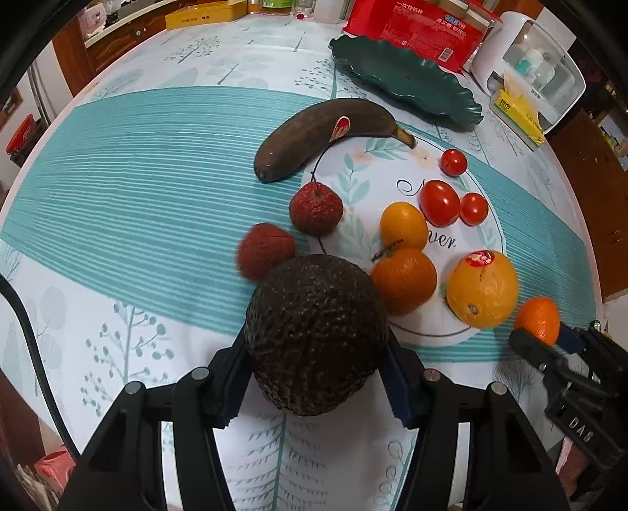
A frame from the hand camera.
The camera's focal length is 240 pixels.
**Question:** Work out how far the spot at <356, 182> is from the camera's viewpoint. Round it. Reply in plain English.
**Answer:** Somewhere near 17cm.

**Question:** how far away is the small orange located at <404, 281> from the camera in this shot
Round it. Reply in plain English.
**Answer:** I'd say 12cm.

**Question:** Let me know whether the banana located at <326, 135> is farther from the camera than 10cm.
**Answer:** Yes.

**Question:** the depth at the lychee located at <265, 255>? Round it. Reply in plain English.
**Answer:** It's about 11cm away.

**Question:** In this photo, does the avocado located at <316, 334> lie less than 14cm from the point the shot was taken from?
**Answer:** Yes.

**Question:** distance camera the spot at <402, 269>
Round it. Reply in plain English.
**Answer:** Its depth is about 12cm.

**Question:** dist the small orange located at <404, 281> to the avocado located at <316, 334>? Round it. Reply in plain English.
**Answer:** It's about 6cm.

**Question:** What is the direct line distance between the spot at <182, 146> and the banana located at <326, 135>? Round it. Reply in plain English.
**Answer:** The distance is about 12cm.

